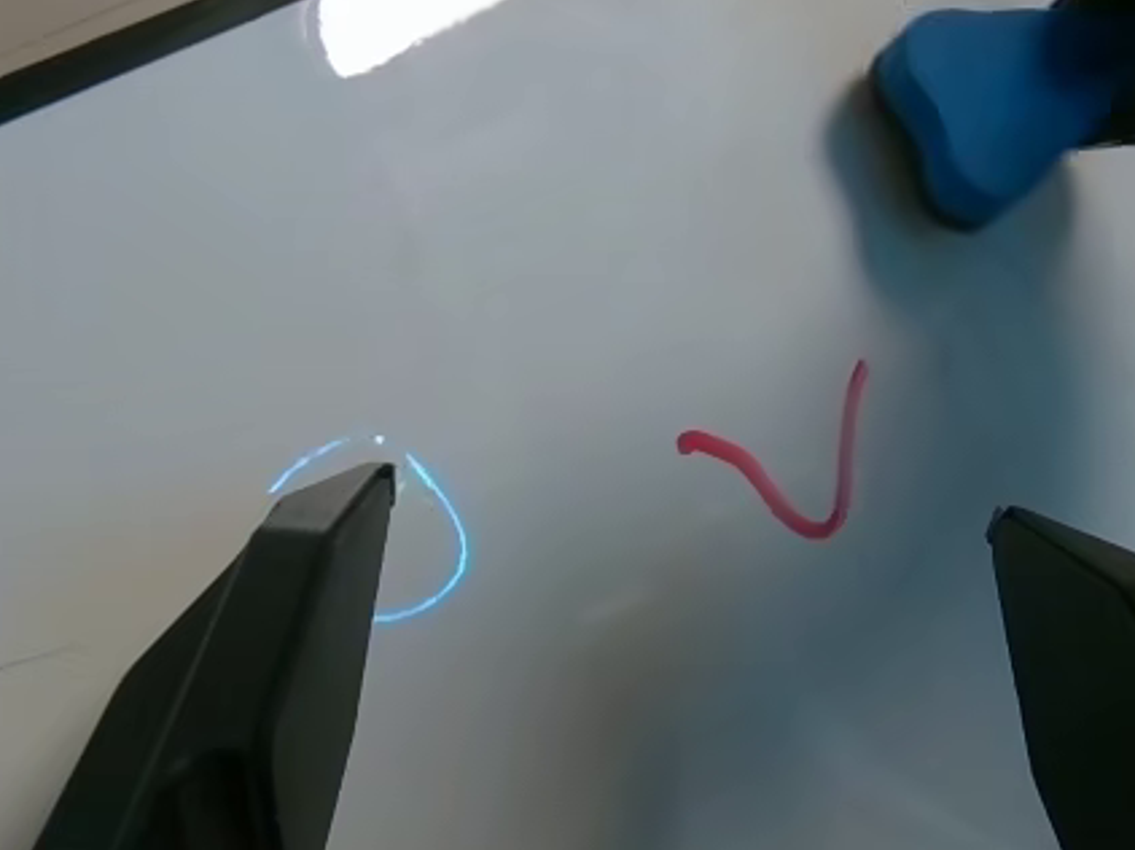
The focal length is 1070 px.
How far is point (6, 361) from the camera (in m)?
0.13
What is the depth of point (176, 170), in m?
0.14
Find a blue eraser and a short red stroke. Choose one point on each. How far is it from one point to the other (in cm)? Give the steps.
Blue eraser: pixel (996, 92), depth ≈ 20.5 cm
Short red stroke: pixel (697, 442), depth ≈ 18.8 cm
Offset across the image ≈ 9.1 cm
Depth offset = 20.5 − 18.8 = 1.7 cm
Straight-line distance = √(offset across the image² + depth offset²) = √(9.1² + 1.7²) = 9.3 cm
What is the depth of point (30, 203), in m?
0.13
